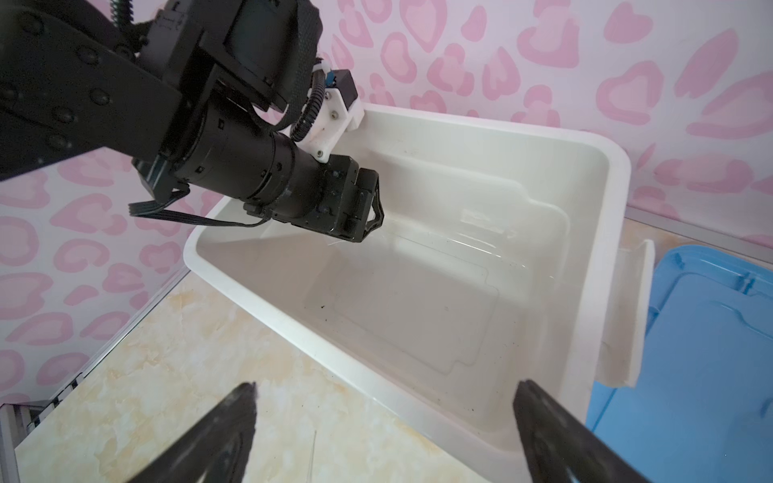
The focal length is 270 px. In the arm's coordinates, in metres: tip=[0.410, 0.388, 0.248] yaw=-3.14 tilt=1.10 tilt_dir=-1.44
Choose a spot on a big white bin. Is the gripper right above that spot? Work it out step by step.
Big white bin: pixel (463, 304)
Where the gripper would land: (410, 414)
Gap right in the image ≈ 0.048 m
Gap up in the image ≈ 0.122 m
Image right, in the arm's axes = (cos(yaw), sin(yaw)) = (cos(-3.14), sin(-3.14)) = (-1.000, -0.002)
Image up, in the arm's axes = (-sin(yaw), cos(yaw)) = (0.002, -1.000)
Move = gap right × image right + gap up × image up = 0.048 × (-1.000, -0.002) + 0.122 × (0.002, -1.000) = (-0.048, -0.122) m
Target = tip + move = (0.410, 0.388) + (-0.048, -0.122) = (0.362, 0.266) m
Length of the move = √((-0.048)² + (-0.122)²) = 0.131 m
Lined up (within 0.02 m)? 0.131 ≥ 0.02, so no
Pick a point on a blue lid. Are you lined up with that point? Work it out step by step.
Blue lid: pixel (688, 426)
Where the gripper would land: (410, 414)
Gap right in the image ≈ 0.221 m
Gap up in the image ≈ -0.001 m
Image right, in the arm's axes = (cos(yaw), sin(yaw)) = (cos(-3.14), sin(-3.14)) = (-1.000, -0.002)
Image up, in the arm's axes = (-sin(yaw), cos(yaw)) = (0.002, -1.000)
Move = gap right × image right + gap up × image up = 0.221 × (-1.000, -0.002) + (-0.001) × (0.002, -1.000) = (-0.221, 0.001) m
Target = tip + move = (0.410, 0.388) + (-0.221, 0.001) = (0.189, 0.389) m
Length of the move = √((-0.221)² + 0.001²) = 0.221 m
Lined up (within 0.02 m)? 0.221 ≥ 0.02, so no
